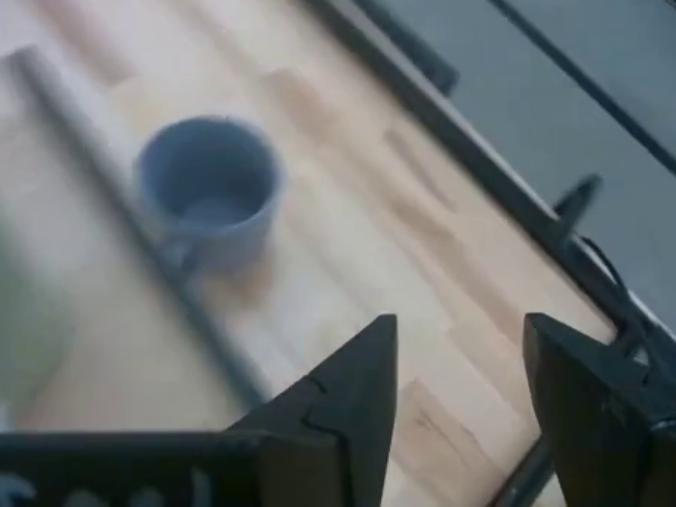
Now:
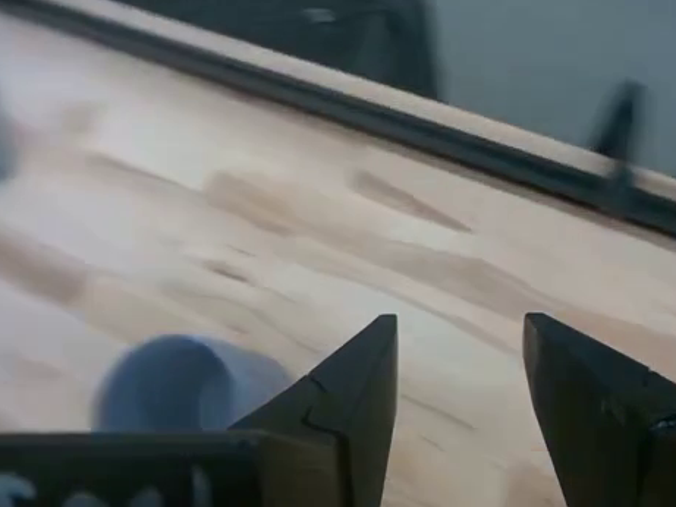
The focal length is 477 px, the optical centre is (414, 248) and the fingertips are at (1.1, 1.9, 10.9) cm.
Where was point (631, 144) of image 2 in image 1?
[579, 214]
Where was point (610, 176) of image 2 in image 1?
[559, 225]
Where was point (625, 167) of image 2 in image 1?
[570, 227]
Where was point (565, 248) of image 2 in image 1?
[510, 257]
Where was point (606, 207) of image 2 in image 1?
[549, 245]
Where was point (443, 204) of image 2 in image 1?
[441, 183]
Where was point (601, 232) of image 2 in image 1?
[537, 261]
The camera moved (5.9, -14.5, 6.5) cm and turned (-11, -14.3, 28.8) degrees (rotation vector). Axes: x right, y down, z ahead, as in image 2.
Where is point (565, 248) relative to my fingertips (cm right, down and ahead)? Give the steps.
Match in image 1: (510, 257)
Lens distortion: small
Without the rotation = (510, 257) rotated by (11, 14.3, -28.8) degrees = (610, 80)
Disparity in y = 80 - 248 = -168 px
Pixels from centre = 80 - 248 = -168 px
Depth = (focal length * move down - pixels from centre * move ahead) / disparity = (477 * (-14.5) - (-168) * 6.5) / (-168) = (-6916.5 - (-1092)) / (-168) = -5824.5 / (-168) = 34.7 cm
Right of the camera = (x - centre x) * depth / focal length = (565 - 414) * 34.7 / 477 = 11.0 cm
Down from the camera = (y - centre y) * depth / focal length = (248 - 248) * 34.7 / 477 = 0.0 cm
Offset = (right, down, depth) - fingertips = (11.0, 0.0, 34.7) - (1.1, 1.9, 10.9) = (9.9, -1.9, 23.8) cm
Is that point where the fingertips would close? no
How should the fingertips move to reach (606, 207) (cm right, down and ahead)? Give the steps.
Match in image 1: (549, 245)
Lens distortion: small
Without the rotation = (549, 245) rotated by (11, 14.3, -28.8) degrees = (647, 43)
Disparity in y = 43 - 207 = -164 px
Pixels from centre = 43 - 248 = -205 px
Depth = (focal length * move down - pixels from centre * move ahead) / disparity = (477 * (-14.5) - (-205) * 6.5) / (-164) = (-6916.5 - (-1332.5)) / (-164) = -5584 / (-164) = 34.0 cm
Right of the camera = (x - centre x) * depth / focal length = (606 - 414) * 34.0 / 477 = 13.7 cm
Down from the camera = (y - centre y) * depth / focal length = (207 - 248) * 34.0 / 477 = -2.9 cm
Offset = (right, down, depth) - fingertips = (13.7, -2.9, 34.0) - (1.1, 1.9, 10.9) = (12.6, -4.8, 23.1) cm
Is that point where the fingertips would close? no
